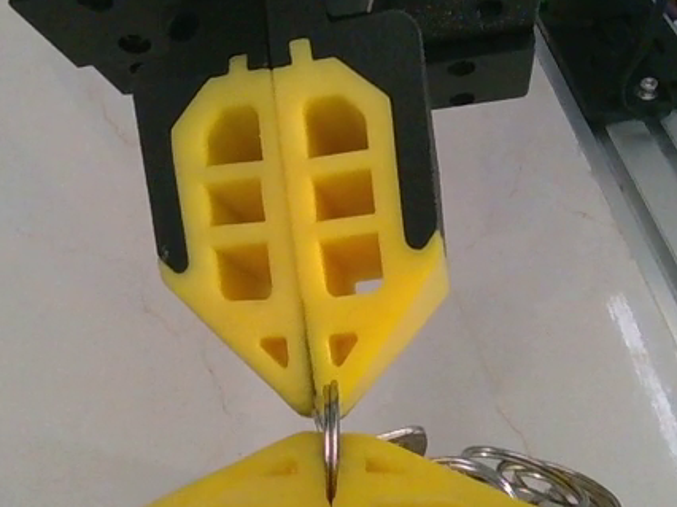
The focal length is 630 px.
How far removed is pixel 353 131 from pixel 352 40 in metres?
0.015

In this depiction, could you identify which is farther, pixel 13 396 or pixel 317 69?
pixel 13 396

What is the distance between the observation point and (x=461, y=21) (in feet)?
0.428

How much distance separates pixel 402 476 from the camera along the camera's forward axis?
7.7 cm

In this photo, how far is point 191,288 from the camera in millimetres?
110

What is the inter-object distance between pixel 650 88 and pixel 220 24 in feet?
1.038

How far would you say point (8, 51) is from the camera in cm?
54.1

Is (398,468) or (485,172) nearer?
(398,468)

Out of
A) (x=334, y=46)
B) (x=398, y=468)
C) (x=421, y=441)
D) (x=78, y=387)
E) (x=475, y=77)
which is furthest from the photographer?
(x=78, y=387)

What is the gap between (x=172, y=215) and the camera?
110 millimetres

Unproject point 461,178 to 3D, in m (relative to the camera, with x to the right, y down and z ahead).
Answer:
(0.072, -0.044, 0.365)

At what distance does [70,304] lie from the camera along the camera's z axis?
0.373 metres

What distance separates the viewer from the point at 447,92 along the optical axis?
0.497 feet

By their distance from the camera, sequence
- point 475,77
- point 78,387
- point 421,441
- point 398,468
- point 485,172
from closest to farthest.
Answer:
point 398,468
point 475,77
point 421,441
point 78,387
point 485,172

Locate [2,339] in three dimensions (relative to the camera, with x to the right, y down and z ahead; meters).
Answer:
(-0.201, 0.051, 0.369)

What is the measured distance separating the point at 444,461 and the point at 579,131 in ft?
0.689

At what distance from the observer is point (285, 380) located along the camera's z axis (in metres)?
0.108

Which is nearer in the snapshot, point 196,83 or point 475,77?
point 196,83

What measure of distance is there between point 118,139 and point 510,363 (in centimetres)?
31.2

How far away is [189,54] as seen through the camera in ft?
0.369

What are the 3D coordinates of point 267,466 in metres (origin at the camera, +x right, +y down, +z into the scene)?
(-0.009, 0.027, 0.081)

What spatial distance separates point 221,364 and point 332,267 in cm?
23.7
